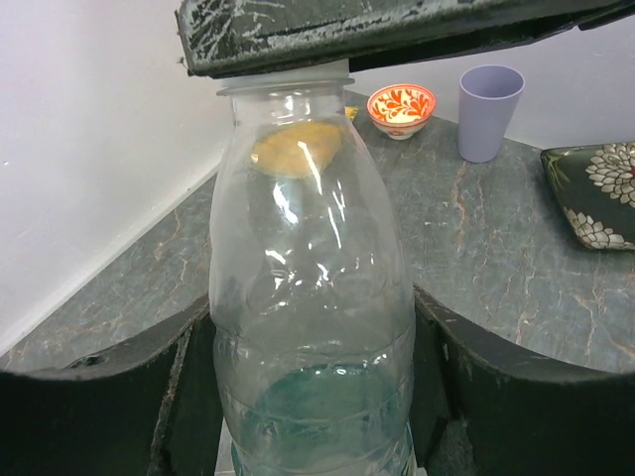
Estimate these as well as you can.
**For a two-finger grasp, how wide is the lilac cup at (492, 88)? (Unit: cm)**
7.2 cm or so.

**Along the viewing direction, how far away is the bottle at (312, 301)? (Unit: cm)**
Around 8.7 cm.

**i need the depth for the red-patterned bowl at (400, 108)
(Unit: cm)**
Estimated at 70.3 cm.

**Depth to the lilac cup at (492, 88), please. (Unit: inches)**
Roughly 22.7 in.

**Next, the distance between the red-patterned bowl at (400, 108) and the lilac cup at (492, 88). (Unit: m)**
About 0.171 m.

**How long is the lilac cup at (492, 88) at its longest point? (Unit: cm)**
I'd say 14.2 cm.

